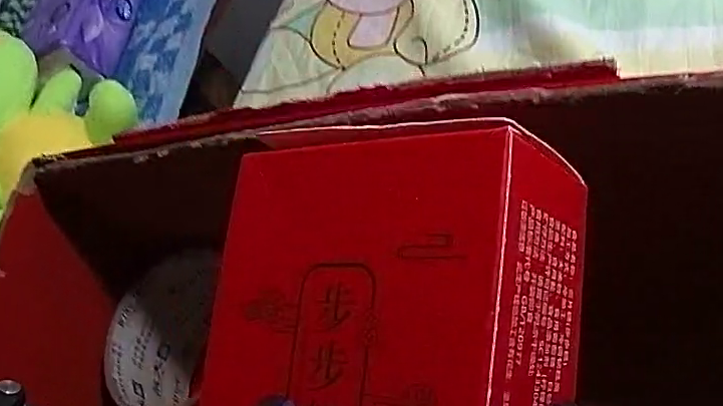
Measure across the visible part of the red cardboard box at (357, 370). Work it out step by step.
Physical size ≈ 7.3 cm
Endpoints: (207, 362), (574, 383)
Apparent size = sqrt((574 - 207)^2 + (383 - 362)^2) = 368 px
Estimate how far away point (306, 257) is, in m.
0.141
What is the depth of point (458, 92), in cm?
21.2
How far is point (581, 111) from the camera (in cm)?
20.0
